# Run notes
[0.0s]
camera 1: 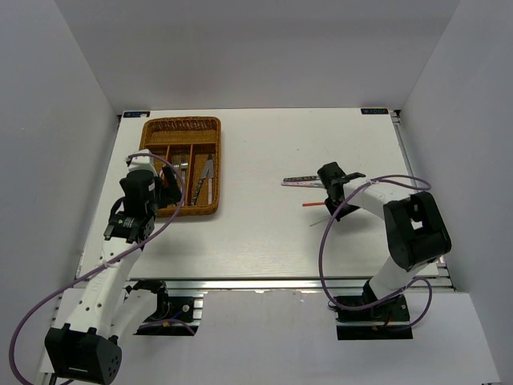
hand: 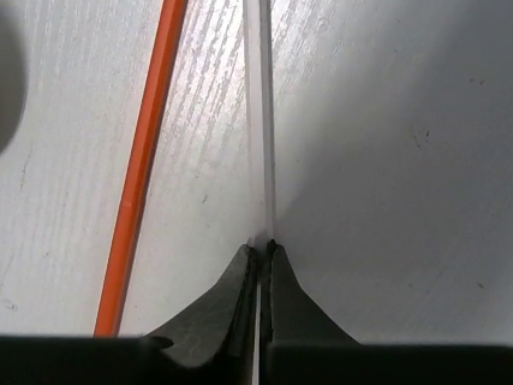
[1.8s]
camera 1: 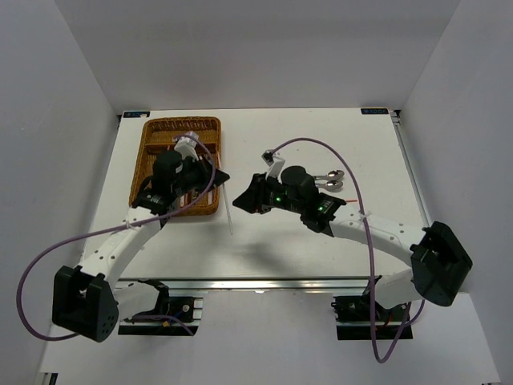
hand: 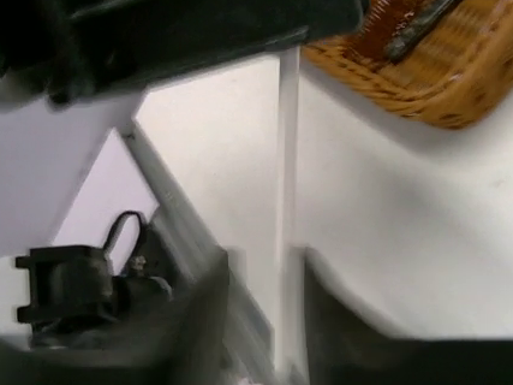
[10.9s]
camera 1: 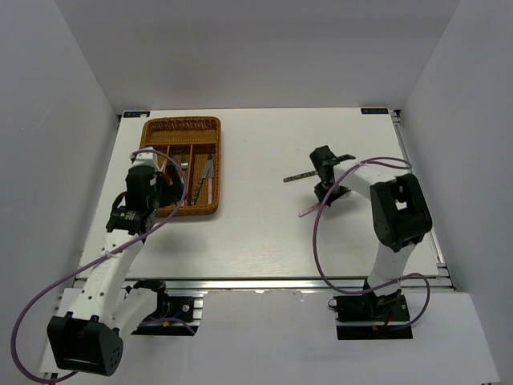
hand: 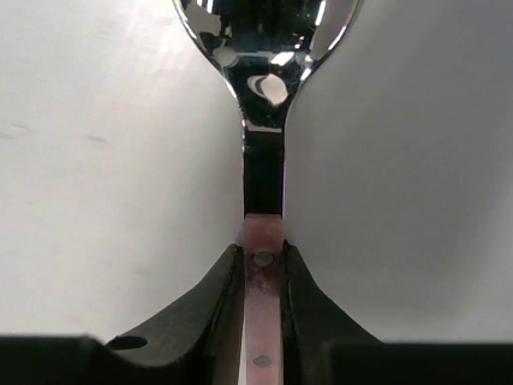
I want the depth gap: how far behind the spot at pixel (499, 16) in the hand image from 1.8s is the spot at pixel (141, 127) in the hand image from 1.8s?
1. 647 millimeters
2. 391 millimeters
2

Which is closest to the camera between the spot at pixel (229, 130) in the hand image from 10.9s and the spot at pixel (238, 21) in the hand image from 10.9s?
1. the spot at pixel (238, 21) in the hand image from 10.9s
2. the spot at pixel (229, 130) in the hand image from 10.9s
1

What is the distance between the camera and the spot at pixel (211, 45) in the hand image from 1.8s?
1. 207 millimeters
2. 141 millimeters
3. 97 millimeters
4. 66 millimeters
2

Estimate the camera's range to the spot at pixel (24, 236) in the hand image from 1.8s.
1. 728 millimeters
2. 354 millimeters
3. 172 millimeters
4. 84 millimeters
1

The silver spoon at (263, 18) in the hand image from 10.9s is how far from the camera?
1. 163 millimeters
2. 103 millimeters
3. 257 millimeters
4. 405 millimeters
2

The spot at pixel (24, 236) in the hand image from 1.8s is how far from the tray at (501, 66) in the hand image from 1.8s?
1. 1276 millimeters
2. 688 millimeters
2

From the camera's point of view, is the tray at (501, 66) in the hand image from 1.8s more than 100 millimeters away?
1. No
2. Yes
2

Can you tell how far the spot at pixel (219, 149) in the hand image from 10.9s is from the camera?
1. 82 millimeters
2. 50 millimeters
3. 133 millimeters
3

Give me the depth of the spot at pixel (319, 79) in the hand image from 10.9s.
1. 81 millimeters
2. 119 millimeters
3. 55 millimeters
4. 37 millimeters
2

